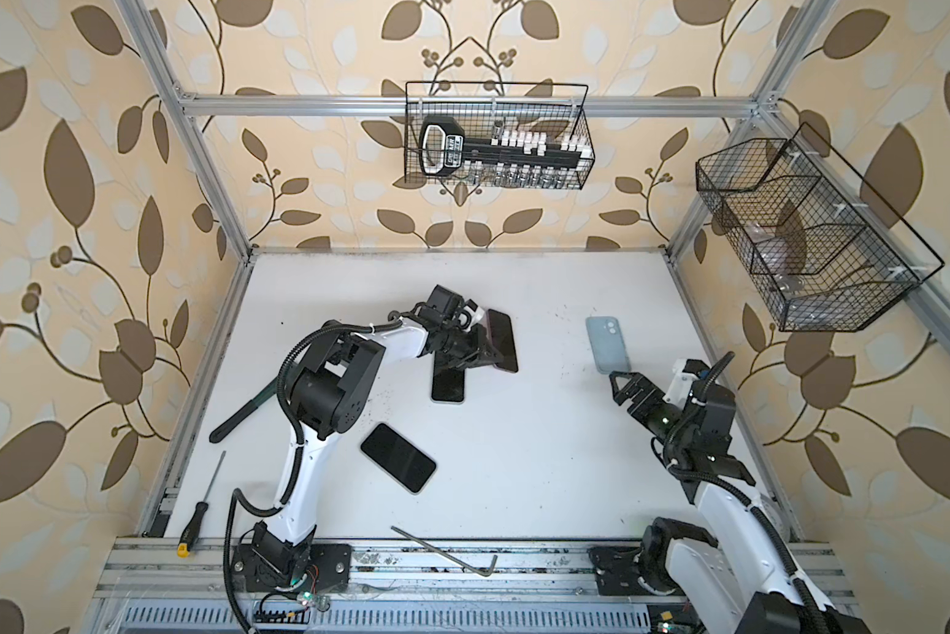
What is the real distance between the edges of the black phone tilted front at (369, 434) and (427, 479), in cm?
14.2
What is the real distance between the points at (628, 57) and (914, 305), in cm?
60.5
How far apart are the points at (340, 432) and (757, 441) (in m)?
0.880
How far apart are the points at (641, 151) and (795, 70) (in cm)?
29.2
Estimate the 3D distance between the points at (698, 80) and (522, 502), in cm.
89.6
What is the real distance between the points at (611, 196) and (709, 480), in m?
0.739
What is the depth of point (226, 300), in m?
1.190
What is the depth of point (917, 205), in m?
0.639
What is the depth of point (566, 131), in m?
0.970
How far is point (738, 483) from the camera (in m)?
0.575
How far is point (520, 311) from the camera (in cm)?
109.0
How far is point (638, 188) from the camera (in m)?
1.108
